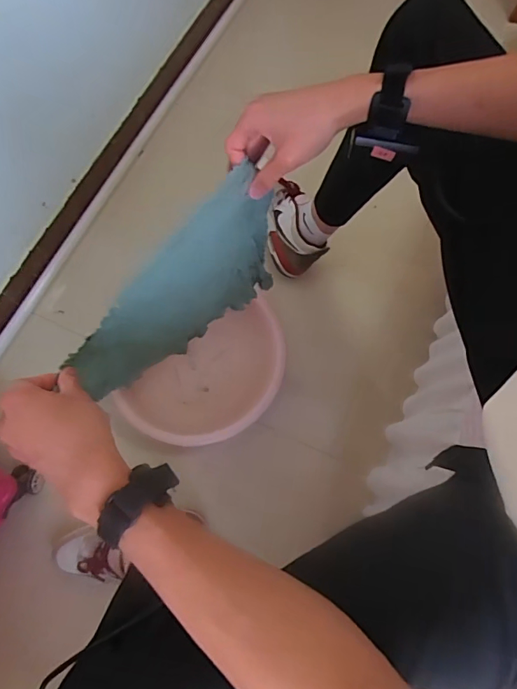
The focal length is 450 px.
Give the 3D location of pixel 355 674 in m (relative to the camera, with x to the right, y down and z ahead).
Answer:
(0.061, 0.205, 0.283)

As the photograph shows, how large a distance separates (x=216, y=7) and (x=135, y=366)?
4.566 feet

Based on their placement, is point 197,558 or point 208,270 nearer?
point 197,558

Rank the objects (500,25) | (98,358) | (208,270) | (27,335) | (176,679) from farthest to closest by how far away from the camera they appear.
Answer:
(500,25) → (27,335) → (208,270) → (98,358) → (176,679)

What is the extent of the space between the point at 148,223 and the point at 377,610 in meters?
1.166

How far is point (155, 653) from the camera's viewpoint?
0.369 meters

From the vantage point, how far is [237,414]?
1.005 m

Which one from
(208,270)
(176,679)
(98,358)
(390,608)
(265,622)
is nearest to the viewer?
(265,622)

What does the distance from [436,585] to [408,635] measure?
5.0cm

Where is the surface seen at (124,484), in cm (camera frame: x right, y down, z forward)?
(-10.2, 10.7, 34.5)

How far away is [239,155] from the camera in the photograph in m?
0.503

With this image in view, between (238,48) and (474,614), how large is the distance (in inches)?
69.84

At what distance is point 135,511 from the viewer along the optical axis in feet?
1.090

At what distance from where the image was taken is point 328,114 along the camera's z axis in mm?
435

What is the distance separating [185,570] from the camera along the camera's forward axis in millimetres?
318

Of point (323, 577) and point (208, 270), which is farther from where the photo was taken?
point (208, 270)

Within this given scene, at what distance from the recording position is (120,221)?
1238 millimetres

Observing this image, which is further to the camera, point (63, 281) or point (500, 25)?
point (500, 25)

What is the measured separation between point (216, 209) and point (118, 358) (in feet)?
0.657

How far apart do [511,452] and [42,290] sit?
1.057m

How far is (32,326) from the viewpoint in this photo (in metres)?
1.073

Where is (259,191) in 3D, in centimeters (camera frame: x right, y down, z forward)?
(0.1, -16.8, 50.1)

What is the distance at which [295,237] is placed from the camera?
3.268 ft
